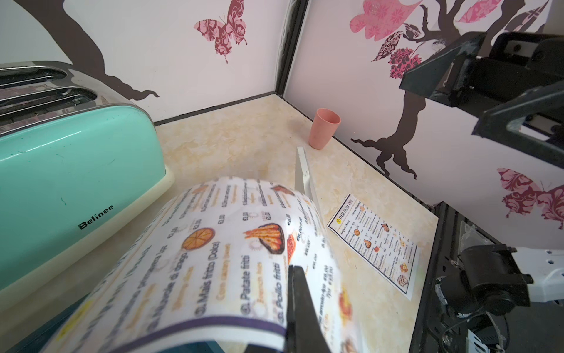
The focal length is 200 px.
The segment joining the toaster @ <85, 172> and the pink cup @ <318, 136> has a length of 51.5 cm.
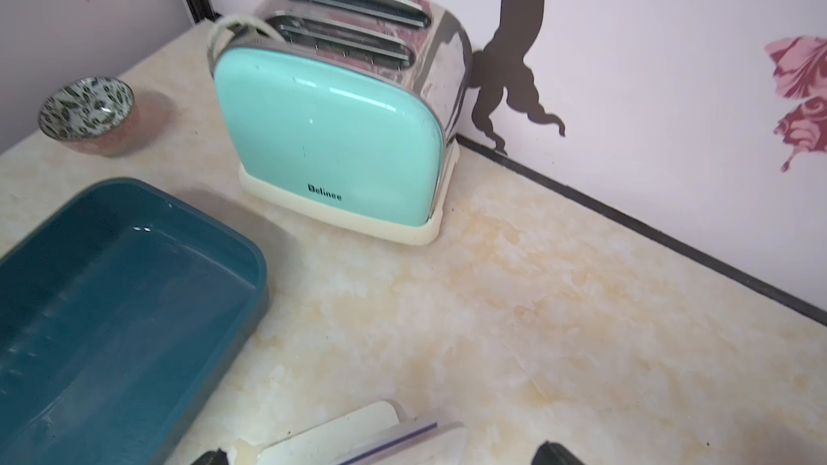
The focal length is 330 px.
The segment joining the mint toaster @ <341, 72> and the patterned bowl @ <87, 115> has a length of 44.9 cm.
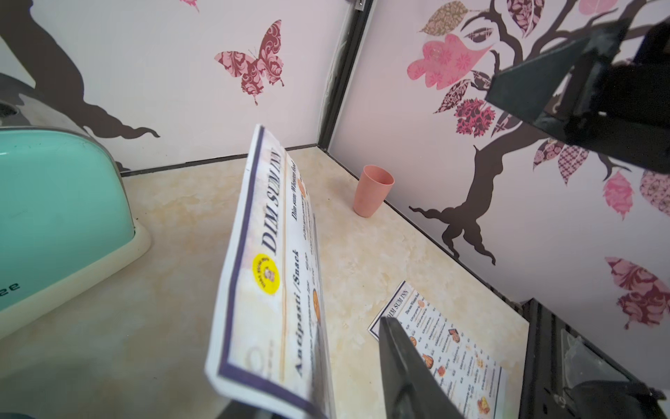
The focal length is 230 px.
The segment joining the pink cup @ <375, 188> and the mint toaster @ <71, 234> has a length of 46.0 cm.
